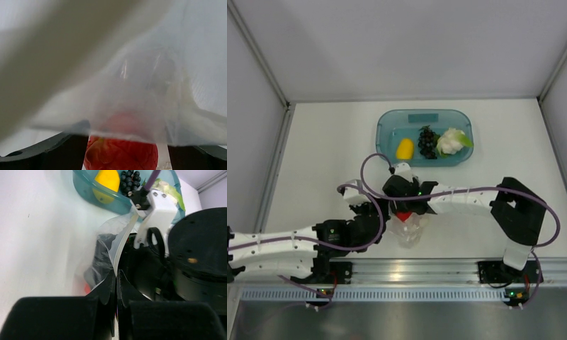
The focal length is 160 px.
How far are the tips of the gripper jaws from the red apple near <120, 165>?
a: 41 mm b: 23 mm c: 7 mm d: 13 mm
a
